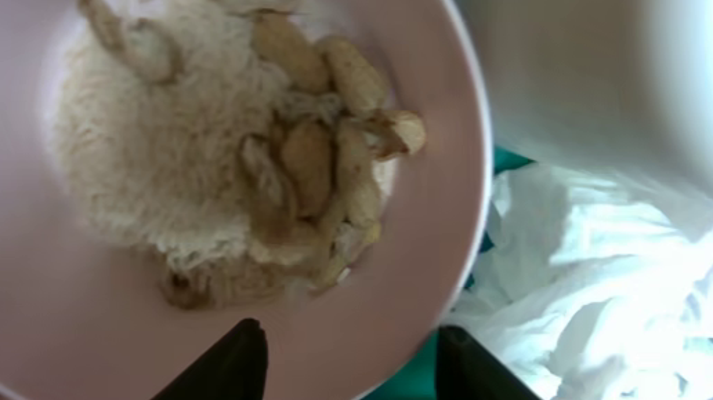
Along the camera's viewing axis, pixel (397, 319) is 10.0 centimeters out.
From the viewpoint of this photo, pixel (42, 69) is 11.0 centimeters away.
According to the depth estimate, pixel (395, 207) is 11.5 centimeters from the camera.
